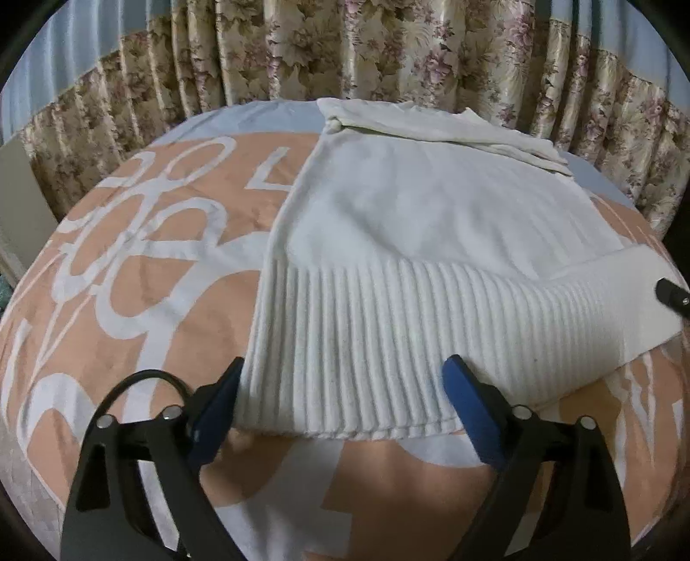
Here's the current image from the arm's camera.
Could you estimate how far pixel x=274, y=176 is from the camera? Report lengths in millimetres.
233 millimetres
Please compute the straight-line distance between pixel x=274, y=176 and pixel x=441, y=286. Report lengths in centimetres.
18.8 centimetres
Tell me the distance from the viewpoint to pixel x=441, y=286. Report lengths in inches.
5.1 inches
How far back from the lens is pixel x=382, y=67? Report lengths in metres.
0.565 metres
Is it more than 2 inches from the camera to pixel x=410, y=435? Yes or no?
yes
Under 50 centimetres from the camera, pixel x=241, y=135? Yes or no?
yes
